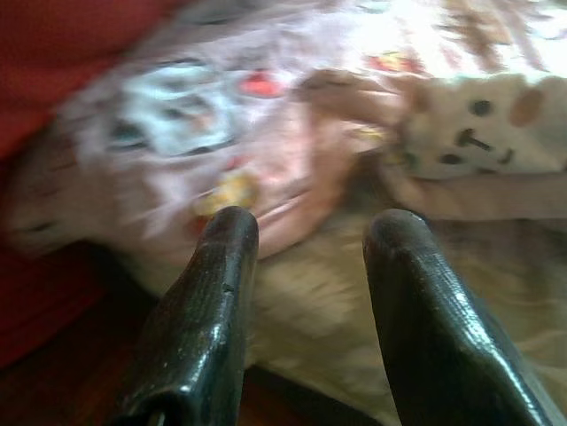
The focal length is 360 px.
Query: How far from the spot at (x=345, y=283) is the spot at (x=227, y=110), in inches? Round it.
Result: approx. 11 in
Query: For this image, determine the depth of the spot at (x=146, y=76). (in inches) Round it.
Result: approx. 19 in
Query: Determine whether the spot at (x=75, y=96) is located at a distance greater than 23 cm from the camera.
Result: yes
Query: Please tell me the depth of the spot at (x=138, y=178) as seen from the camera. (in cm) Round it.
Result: approx. 41 cm
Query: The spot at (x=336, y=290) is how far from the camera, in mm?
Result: approx. 385 mm
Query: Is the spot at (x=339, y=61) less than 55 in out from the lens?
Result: yes
